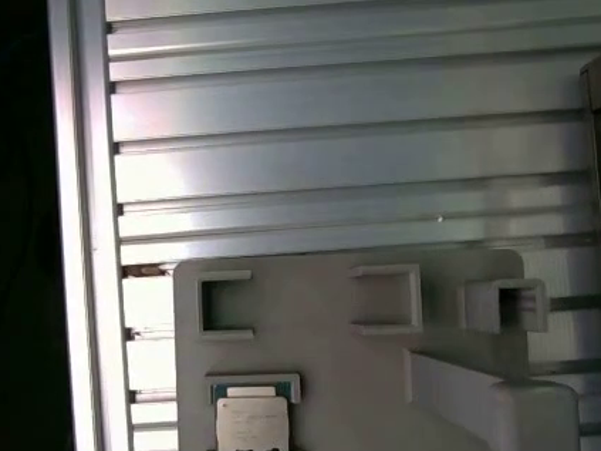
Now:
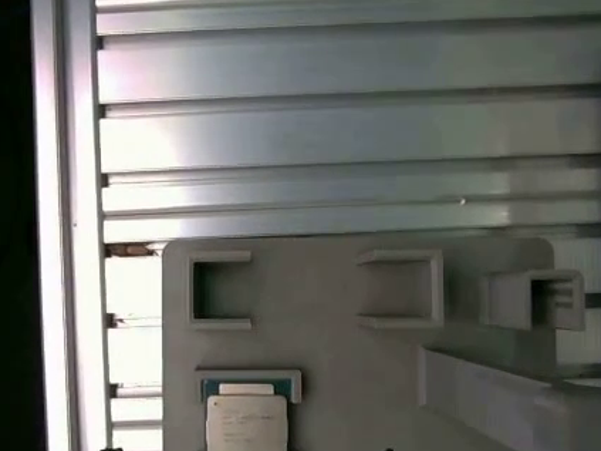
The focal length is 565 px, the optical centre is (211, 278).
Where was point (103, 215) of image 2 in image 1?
[119, 240]
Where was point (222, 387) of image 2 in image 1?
[229, 391]
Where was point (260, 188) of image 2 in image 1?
[259, 212]
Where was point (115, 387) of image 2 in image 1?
[134, 393]
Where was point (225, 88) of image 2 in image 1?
[225, 125]
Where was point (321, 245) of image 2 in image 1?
[315, 262]
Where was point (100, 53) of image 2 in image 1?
[113, 97]
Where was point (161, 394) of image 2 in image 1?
[175, 399]
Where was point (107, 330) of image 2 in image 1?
[126, 343]
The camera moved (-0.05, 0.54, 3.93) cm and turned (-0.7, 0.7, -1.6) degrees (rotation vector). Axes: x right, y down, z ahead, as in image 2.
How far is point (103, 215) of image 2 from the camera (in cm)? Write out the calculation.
Match in image 1: (119, 240)
Lens distortion: small
Without the rotation = (119, 240) rotated by (0.7, -0.7, 1.6) degrees = (113, 230)
Disparity in y = 230 - 215 = 15 px
Pixels from centre = 230 - 278 = -48 px
Depth = (focal length * move down - pixels from centre * move ahead) / disparity = (565 * 0.54 - (-48) * 3.93) / 15 = (305.1 - (-188.64)) / 15 = 493.74 / 15 = 32.9 cm
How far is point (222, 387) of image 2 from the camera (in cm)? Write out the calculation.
Match in image 1: (229, 391)
Lens distortion: small
Without the rotation = (229, 391) rotated by (0.7, -0.7, 1.6) degrees = (219, 384)
Disparity in x = 219 - 222 = -3 px, too small to triangulate
Estimated depth ~ 29.9 cm
